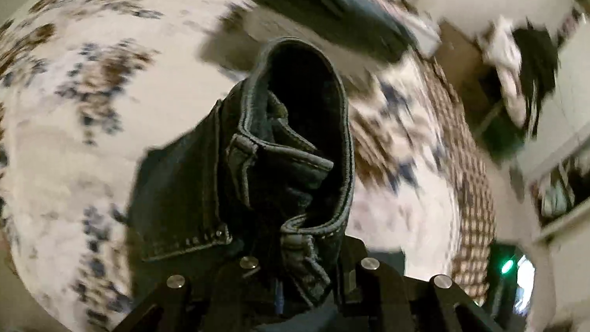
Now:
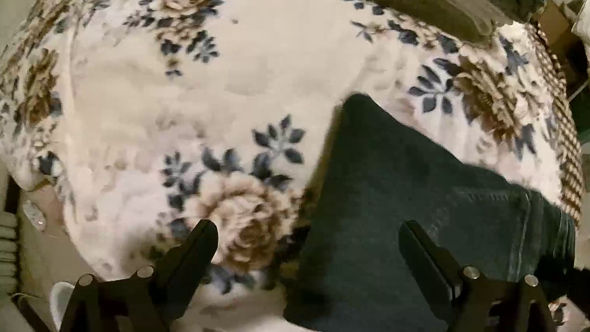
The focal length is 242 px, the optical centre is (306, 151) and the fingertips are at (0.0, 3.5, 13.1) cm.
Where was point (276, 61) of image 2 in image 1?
[163, 136]
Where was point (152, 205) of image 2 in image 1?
[76, 248]
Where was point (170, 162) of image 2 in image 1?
[88, 214]
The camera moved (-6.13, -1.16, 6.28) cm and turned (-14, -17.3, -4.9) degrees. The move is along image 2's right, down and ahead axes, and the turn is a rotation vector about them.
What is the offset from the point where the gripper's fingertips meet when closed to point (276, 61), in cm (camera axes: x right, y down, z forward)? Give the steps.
Match in image 1: (163, 136)
Lens distortion: too large to triangulate
Estimated depth ≈ 23.2 cm
Right of the camera ≈ -3.0 cm
Down from the camera ≈ -9.1 cm
Offset = (right, down, depth) - fingertips = (-3.0, -9.1, 23.2) - (0.0, 3.5, 13.1) = (-3.0, -12.6, 10.1) cm
Between the fingers? no
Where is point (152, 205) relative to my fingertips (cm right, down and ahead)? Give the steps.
Match in image 1: (76, 248)
Lens distortion: too large to triangulate
Estimated depth ≈ 19.0 cm
Right of the camera ≈ -14.5 cm
Down from the camera ≈ 5.0 cm
Offset = (right, down, depth) - fingertips = (-14.5, 5.0, 19.0) - (0.0, 3.5, 13.1) = (-14.5, 1.5, 5.9) cm
Between the fingers? no
